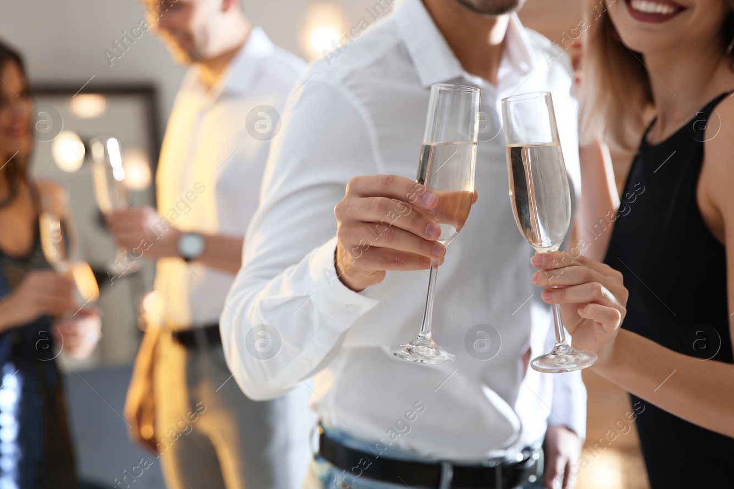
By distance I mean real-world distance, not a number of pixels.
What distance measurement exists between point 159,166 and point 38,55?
740mm

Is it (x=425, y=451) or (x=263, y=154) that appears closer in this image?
(x=425, y=451)

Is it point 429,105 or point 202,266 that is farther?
point 202,266

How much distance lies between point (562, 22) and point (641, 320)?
145cm

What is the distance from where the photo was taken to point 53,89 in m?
2.96

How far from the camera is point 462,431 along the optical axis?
98 cm

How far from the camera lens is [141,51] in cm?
302

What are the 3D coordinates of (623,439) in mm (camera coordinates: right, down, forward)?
(943, 717, 2398)

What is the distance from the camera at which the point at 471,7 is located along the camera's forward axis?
40.7 inches

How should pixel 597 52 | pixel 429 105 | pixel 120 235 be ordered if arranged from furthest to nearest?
pixel 120 235 > pixel 597 52 > pixel 429 105

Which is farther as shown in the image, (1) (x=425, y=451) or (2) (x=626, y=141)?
(2) (x=626, y=141)

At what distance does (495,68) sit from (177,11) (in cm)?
124

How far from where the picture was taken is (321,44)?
9.78 ft

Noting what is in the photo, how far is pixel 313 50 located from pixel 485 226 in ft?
7.51

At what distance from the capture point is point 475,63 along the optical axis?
1138 millimetres

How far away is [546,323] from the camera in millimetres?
1050

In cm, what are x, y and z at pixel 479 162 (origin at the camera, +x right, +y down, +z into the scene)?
(17, -13, 100)

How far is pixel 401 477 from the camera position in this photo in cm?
96

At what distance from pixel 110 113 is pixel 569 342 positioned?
8.92ft

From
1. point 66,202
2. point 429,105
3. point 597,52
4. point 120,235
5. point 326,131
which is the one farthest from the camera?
point 66,202

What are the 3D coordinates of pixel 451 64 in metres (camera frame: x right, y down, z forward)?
(0.13, -0.28, 1.02)

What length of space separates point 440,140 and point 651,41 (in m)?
0.61

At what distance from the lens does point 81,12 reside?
2.98 m
